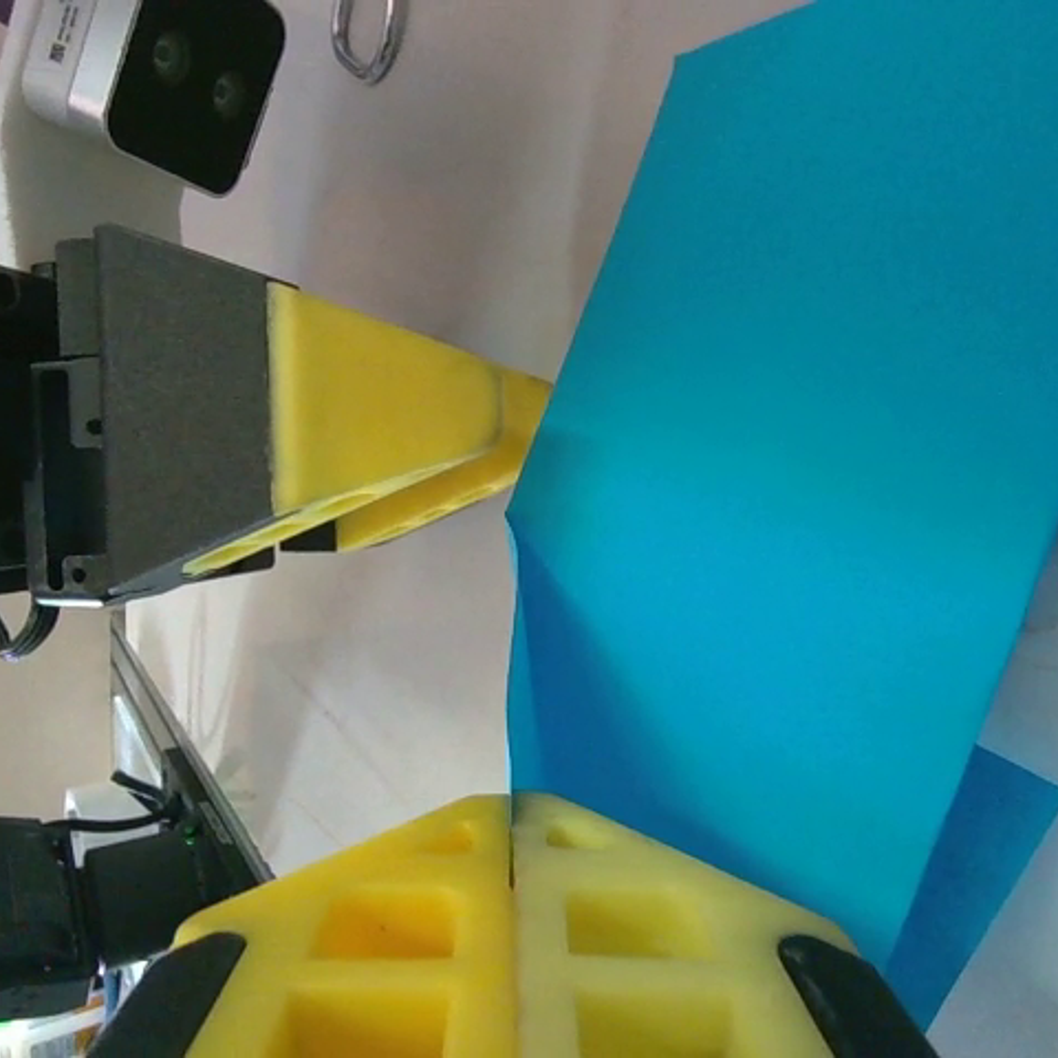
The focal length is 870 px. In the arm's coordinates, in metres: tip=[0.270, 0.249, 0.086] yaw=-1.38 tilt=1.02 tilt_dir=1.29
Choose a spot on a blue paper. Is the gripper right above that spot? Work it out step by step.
Blue paper: at (904, 214)
Spot straight below the gripper: (748, 771)
Gap right in the image ~ 0.005 m
Gap up in the image ~ 0.074 m
Image right, in the arm's axes = (cos(yaw), sin(yaw)) = (cos(-1.38), sin(-1.38)) = (0.190, -0.982)
Image up, in the arm's axes = (-sin(yaw), cos(yaw)) = (0.982, 0.190)
Move = gap right * image right + gap up * image up = 0.005 * (0.190, -0.982) + 0.074 * (0.982, 0.190) = (0.074, 0.009) m
Goal = tip + move = (0.270, 0.249) + (0.074, 0.009) = (0.344, 0.258) m
Distance to move = sqrt(0.074**2 + 0.009**2) = 0.075 m
Lined up (within 0.02 m)? 0.075 >= 0.02, so no
